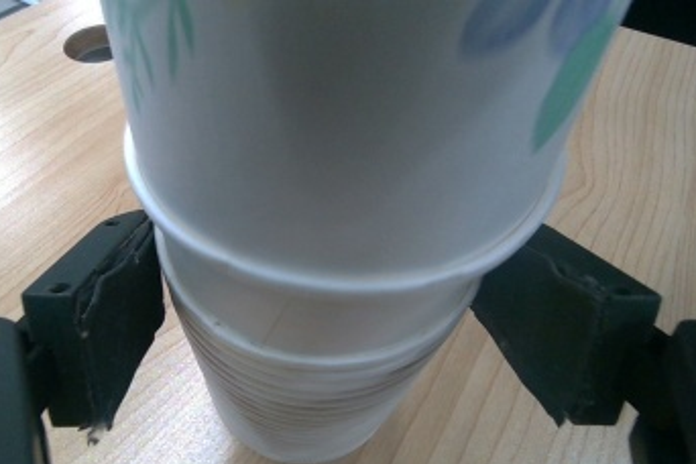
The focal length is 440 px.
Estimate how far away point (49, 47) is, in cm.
30.2
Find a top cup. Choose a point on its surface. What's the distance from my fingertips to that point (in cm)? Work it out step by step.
Where the fingertips would meet: pixel (331, 269), depth ≈ 11.2 cm
Top cup: pixel (349, 125), depth ≈ 4.2 cm
Ahead = object depth − fingertip depth = 4.2 − 11.2 = -7.0 cm
Right of the fingertips ≈ -0.5 cm
Down from the fingertips ≈ -1.8 cm
Distance = √(ahead² + right² + down²) = √((-7.0)² + (-0.5)² + (-1.8)²) = 7.2 cm
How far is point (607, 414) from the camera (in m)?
0.071
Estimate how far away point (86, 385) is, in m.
0.072
